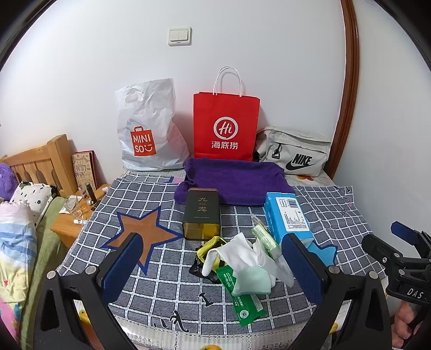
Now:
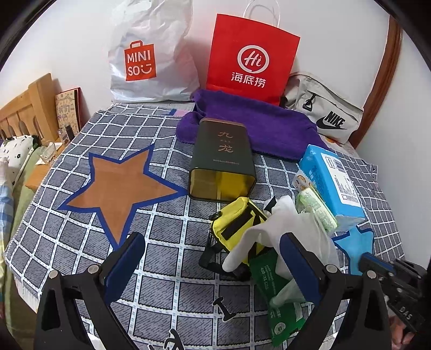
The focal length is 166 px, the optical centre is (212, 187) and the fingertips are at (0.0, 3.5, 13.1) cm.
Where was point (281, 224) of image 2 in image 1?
[228, 248]
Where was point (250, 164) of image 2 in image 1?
[217, 216]
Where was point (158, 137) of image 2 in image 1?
[163, 201]
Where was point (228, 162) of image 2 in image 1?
[203, 217]
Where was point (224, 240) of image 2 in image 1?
[204, 260]
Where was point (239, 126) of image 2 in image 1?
[212, 191]
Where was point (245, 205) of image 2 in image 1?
[216, 240]
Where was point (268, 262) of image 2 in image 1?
[228, 270]
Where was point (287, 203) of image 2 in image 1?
[239, 237]
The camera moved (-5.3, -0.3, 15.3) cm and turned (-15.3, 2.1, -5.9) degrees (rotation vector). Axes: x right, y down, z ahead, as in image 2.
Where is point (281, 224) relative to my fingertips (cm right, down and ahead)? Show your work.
In image 1: (228, 248)
Lens distortion: small
With the camera's turn undone = (228, 248) rotated by (15.3, -2.1, 5.9) degrees = (217, 202)
Parallax in x = 217 - 281 = -64 px
Pixels from centre = 217 - 212 = 5 px
Depth = (focal length * move right - pixels from centre * move ahead) / parallax = (166 * (-5.3) - 5 * 15.3) / (-64) = (-879.8 - 76.5) / (-64) = -956.3 / (-64) = 14.9 cm
Right of the camera ≈ 6.6 cm
Down from the camera ≈ 3.6 cm
Offset = (right, down, depth) - fingertips = (6.6, 3.6, 14.9) - (0.0, 3.5, 13.1) = (6.6, 0.1, 1.8) cm
Between the fingers? no
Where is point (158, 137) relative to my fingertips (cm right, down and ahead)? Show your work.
In image 1: (163, 201)
Lens distortion: too large to triangulate
Estimated depth ≈ 29.9 cm
Right of the camera ≈ -10.5 cm
Down from the camera ≈ -9.6 cm
Offset = (right, down, depth) - fingertips = (-10.5, -9.6, 29.9) - (0.0, 3.5, 13.1) = (-10.5, -13.1, 16.8) cm
Between the fingers? no
